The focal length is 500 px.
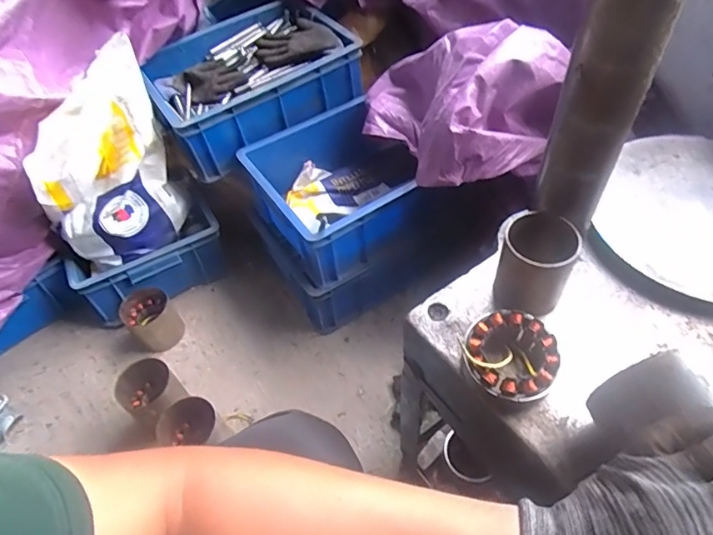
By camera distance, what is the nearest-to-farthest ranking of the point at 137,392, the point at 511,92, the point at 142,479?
the point at 142,479 < the point at 511,92 < the point at 137,392

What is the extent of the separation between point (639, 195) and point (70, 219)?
91.8 centimetres

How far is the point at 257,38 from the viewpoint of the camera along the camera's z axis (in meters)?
1.101

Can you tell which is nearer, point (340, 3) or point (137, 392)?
point (137, 392)

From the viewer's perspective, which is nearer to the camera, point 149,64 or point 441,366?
point 441,366

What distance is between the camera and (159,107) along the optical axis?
941 mm

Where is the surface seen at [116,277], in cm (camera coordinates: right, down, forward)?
(-46.4, 2.0, 99.6)

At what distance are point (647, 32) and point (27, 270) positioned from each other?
0.996 metres

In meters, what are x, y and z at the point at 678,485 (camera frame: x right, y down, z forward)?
(0.193, 0.130, 0.295)

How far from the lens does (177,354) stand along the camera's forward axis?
102.2 cm

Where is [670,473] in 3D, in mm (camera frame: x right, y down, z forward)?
(192, 126, 302)

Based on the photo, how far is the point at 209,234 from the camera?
3.419 feet

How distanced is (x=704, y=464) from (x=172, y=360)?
92.1cm

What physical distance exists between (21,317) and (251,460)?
1006mm

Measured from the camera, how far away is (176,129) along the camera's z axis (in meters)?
0.891

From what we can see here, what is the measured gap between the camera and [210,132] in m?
0.939

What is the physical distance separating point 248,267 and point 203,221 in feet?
0.466

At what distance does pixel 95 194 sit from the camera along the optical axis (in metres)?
0.932

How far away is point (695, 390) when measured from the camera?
13.07 inches

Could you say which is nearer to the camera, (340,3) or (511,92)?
(511,92)

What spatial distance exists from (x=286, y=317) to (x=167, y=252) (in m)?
0.267

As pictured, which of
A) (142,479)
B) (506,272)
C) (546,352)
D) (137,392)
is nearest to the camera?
(142,479)

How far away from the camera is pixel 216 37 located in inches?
42.94
